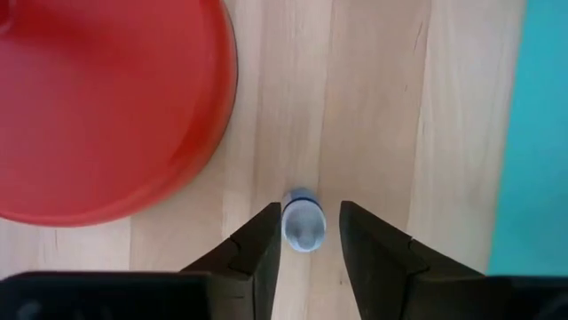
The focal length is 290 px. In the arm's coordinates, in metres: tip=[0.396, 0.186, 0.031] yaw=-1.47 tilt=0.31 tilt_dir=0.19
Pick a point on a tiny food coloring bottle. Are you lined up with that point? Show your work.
Tiny food coloring bottle: at (303, 223)
Going straight down, the gripper lands at: (313, 211)
Offset right in the picture ≈ -0.003 m
Offset up in the picture ≈ -0.004 m
Picture right, in the arm's axes = (cos(yaw), sin(yaw)) = (cos(-1.47), sin(-1.47)) = (0.101, -0.995)
Picture up, in the arm's axes = (-sin(yaw), cos(yaw)) = (0.995, 0.101)
Move = offset right × picture right + offset up × picture up = -0.003 × (0.101, -0.995) + (-0.004) × (0.995, 0.101) = (-0.004, 0.003) m
Target = tip + move = (0.396, 0.186) + (-0.004, 0.003) = (0.392, 0.189) m
Distance to move = √((-0.004)² + 0.003²) = 0.005 m
Lined up (within 0.02 m)? 0.005 < 0.02, so yes
